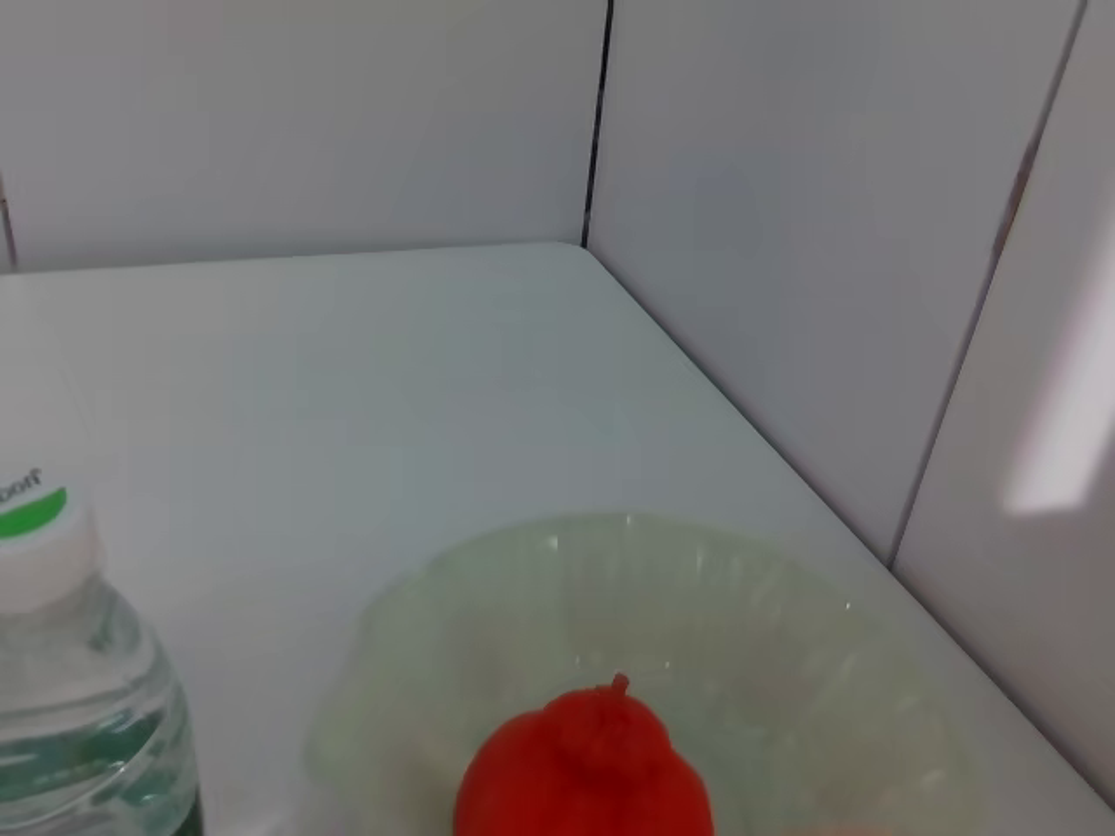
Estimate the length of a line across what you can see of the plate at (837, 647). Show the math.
True size ≈ 21.3 cm
Edges: (345, 674), (925, 674)
Size in pixels = 925 - 345 = 580 px
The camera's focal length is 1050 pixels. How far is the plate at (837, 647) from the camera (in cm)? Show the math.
Distance = focal length × true size / size in pixels = 1050 × 21.3 / 580 = 38.6 cm
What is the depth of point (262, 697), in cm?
41.7
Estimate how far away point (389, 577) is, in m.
0.48
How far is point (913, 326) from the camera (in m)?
0.50
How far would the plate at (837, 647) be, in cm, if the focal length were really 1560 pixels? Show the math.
Distance = focal length × true size / size in pixels = 1560 × 21.3 / 580 = 57.3 cm
